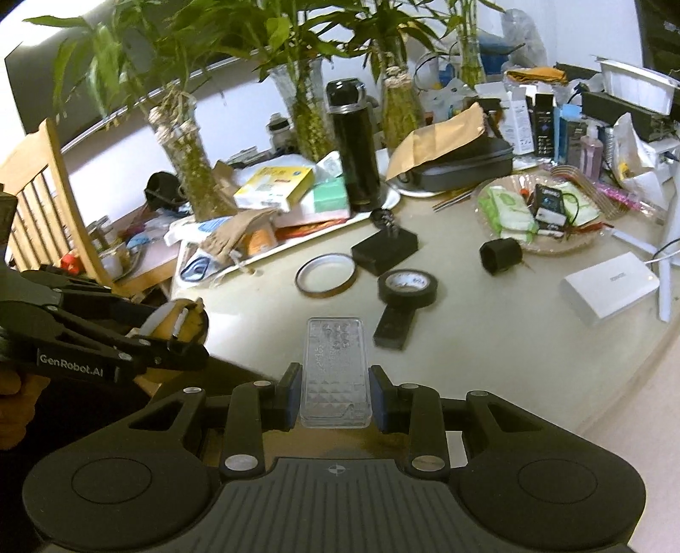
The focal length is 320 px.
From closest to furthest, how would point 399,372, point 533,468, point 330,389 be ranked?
point 533,468 < point 330,389 < point 399,372

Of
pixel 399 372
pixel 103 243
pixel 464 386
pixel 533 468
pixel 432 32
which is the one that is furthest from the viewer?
pixel 103 243

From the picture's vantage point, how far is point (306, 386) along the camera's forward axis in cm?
11.9

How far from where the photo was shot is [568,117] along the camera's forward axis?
1.541 feet

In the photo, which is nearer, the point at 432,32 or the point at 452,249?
the point at 452,249

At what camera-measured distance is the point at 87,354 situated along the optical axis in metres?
0.113

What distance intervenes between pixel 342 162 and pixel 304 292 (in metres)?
0.249

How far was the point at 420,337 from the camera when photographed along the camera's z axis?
13.67 inches

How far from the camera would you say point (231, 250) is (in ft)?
1.563

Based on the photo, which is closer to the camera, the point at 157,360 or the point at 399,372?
the point at 157,360

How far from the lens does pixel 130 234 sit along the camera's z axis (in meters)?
0.961

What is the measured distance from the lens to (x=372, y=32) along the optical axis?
1.602ft

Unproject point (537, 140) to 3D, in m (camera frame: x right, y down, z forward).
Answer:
(0.465, -0.360, 0.566)

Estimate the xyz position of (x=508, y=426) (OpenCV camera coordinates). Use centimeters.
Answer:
(4.5, 3.4, 7.0)

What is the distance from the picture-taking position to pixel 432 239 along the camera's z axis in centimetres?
47.4

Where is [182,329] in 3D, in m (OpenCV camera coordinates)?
(-0.094, 0.021, 0.178)

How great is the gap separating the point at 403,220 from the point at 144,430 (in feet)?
1.709

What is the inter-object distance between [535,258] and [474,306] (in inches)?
5.35

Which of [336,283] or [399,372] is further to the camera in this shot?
[336,283]

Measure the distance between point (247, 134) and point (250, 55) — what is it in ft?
1.840

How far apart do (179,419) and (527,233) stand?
0.468 m

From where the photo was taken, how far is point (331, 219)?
1.782 ft

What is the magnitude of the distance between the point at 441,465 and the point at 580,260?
45.8 centimetres
